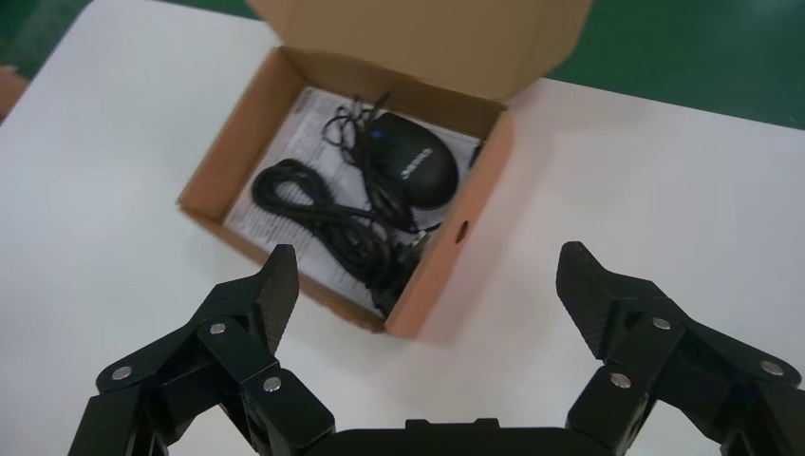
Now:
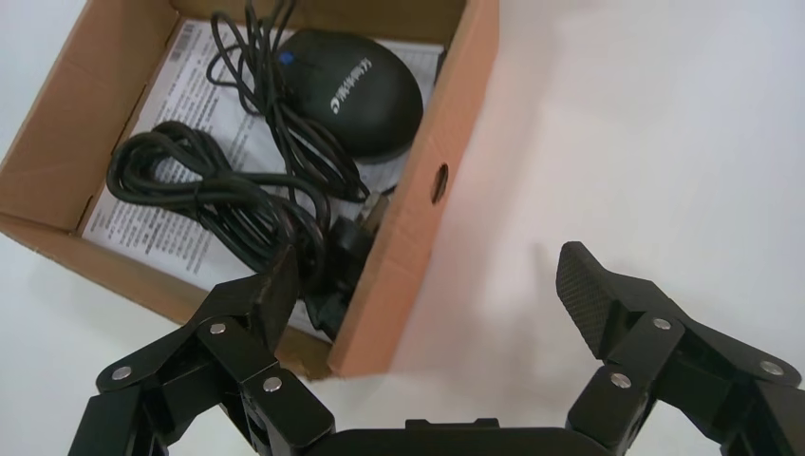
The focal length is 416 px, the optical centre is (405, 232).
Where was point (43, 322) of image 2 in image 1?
[193, 277]
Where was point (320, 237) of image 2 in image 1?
[387, 253]
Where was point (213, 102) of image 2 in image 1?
[320, 148]
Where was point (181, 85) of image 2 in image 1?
[299, 133]
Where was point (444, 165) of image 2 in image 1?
[466, 221]
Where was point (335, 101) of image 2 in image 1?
[406, 171]
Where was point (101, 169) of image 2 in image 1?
[240, 182]
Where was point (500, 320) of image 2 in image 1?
[487, 320]
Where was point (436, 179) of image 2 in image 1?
[460, 229]
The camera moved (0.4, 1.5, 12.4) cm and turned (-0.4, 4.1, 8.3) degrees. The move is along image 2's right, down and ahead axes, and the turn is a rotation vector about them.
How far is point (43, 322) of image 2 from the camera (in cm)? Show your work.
In image 1: (193, 277)
Lens distortion: small
Corrected for the turn = (193, 277) rotated by (0.4, -4.1, -8.3) degrees = (163, 309)
Parallax in x = 163 - 43 = 120 px
Pixels from centre = 163 - 405 = -242 px
Depth = (focal length * move right - pixels from centre * move ahead) / parallax = (416 * 0.4 - (-242) * 12.4) / 120 = (166.4 - (-3000.8)) / 120 = 3167.2 / 120 = 26.4 cm
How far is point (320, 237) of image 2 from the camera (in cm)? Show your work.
In image 1: (387, 253)
Lens distortion: small
Corrected for the turn = (387, 253) rotated by (0.4, -4.1, -8.3) degrees = (360, 255)
Parallax in x = 360 - 320 = 40 px
Pixels from centre = 360 - 405 = -45 px
Depth = (focal length * move right - pixels from centre * move ahead) / parallax = (416 * 0.4 - (-45) * 12.4) / 40 = (166.4 - (-558)) / 40 = 724.4 / 40 = 18.1 cm
